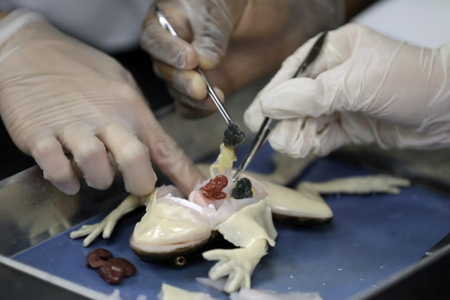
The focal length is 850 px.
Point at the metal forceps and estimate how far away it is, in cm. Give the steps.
Position in the image: (272, 121)
Edge pixels: (234, 181), (326, 31)
Size in pixels = sqrt((326 - 234)^2 + (181 - 31)^2) = 176 px
True size: about 11.1 cm
Distance = focal length * true size / size in pixels = 850 * 11.1 / 176 = 53.6 cm
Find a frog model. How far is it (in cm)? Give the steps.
Position in the image: (227, 216)
Edge pixels: (70, 235), (407, 184)
Size in pixels = sqrt((407 - 70)^2 + (235 - 184)^2) = 341 px
True size: about 19.6 cm
Distance = focal length * true size / size in pixels = 850 * 19.6 / 341 = 48.9 cm
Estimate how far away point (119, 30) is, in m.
0.61
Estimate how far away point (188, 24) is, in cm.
58.7
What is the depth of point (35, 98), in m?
0.51
